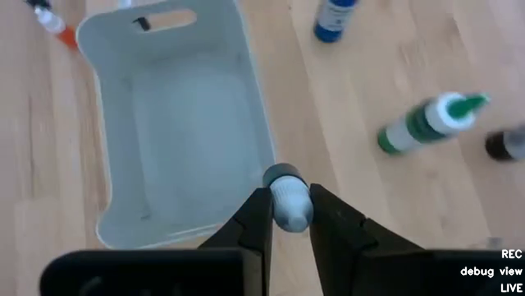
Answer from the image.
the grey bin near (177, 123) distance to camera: 11.0 inches.
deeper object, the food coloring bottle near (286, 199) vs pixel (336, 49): Pixel (336, 49).
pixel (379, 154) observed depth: 10.8 inches.
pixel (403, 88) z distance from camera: 11.4 inches.
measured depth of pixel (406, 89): 11.4 inches.
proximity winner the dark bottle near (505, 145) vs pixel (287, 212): Pixel (287, 212).
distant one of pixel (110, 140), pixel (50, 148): Pixel (50, 148).
